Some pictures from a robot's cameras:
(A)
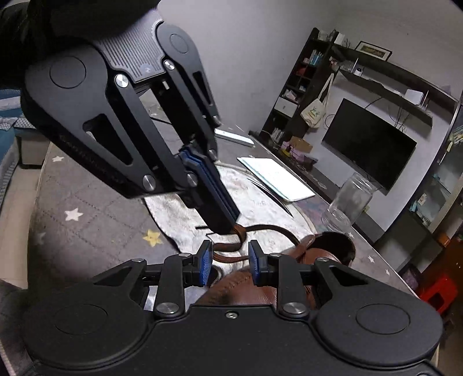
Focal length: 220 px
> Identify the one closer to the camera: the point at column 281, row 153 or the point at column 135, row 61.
The point at column 135, row 61
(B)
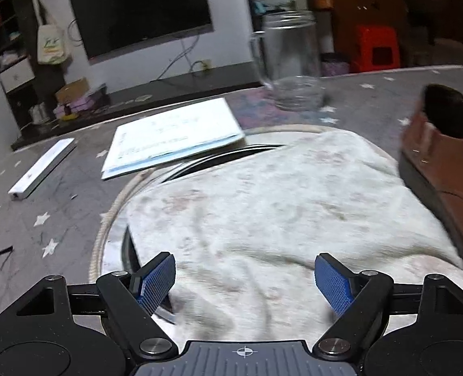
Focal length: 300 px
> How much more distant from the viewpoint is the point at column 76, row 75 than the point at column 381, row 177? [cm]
184 cm
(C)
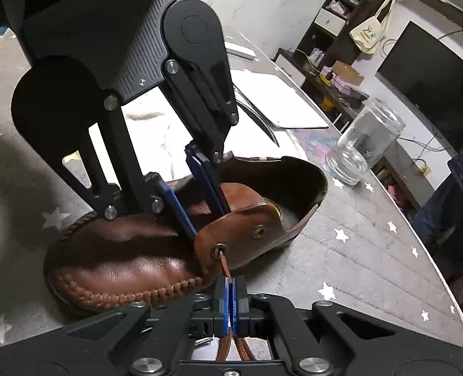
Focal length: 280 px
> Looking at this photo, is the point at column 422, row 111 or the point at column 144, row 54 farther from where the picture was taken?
The point at column 422, row 111
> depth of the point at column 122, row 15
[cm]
11 cm
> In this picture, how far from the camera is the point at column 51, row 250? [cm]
15 cm
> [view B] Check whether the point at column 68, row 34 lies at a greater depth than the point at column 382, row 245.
Yep
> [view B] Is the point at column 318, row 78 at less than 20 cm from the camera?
Nope
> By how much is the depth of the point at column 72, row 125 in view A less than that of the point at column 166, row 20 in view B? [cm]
186 cm
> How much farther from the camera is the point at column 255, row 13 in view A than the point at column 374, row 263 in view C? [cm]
126 cm
